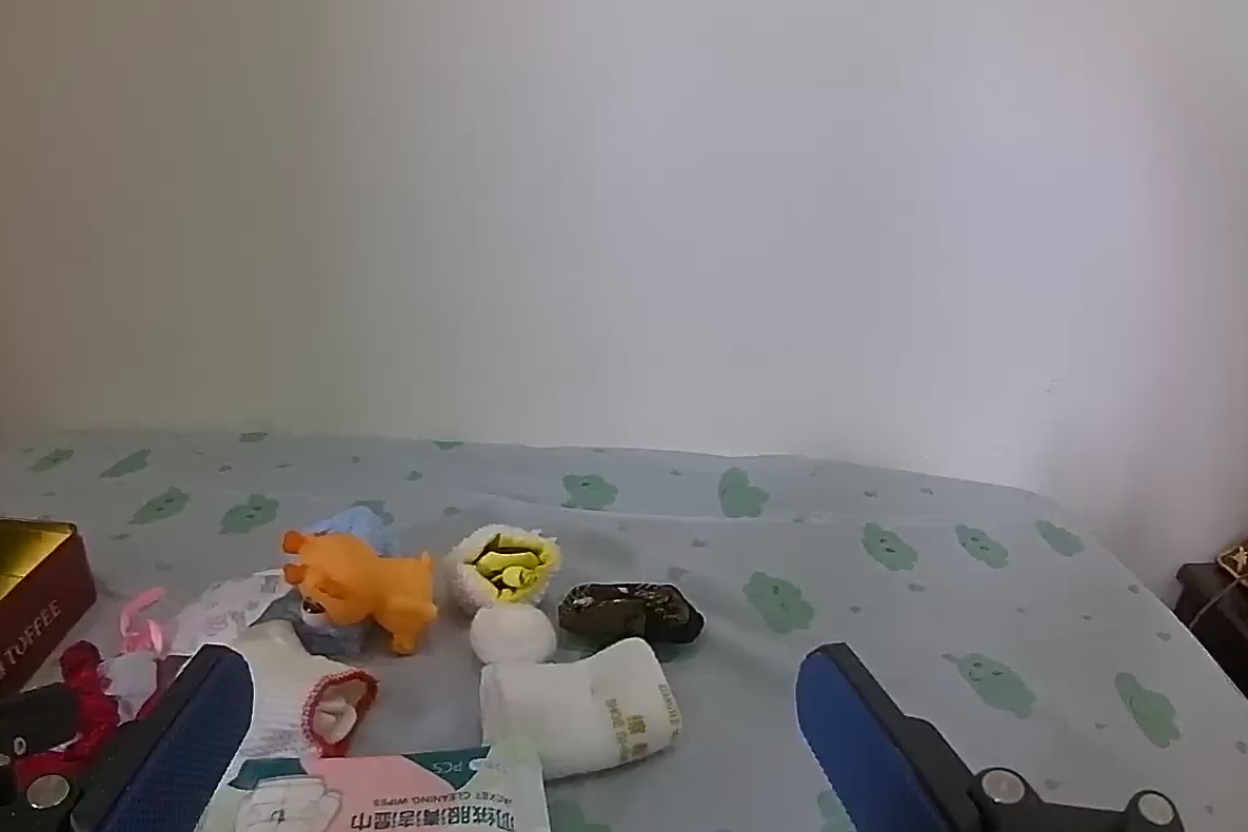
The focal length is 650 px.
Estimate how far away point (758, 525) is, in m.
0.458
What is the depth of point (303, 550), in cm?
30.9
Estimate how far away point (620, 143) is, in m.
0.491
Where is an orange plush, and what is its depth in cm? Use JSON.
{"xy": [338, 574], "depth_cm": 29.5}
